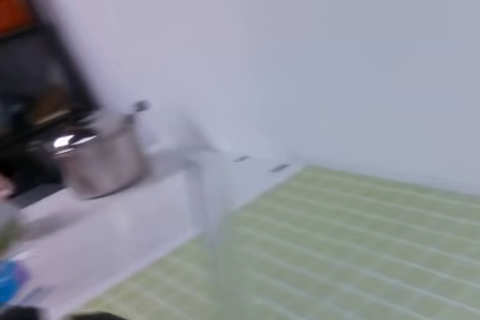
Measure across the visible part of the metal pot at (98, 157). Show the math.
Real size ~ 19.8 cm
Opposite edges: (94, 111), (114, 191)
Apparent size = sqrt((114 - 94)**2 + (191 - 111)**2) = 82 px
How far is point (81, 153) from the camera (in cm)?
134.4
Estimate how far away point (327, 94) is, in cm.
105.3
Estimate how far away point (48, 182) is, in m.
1.64
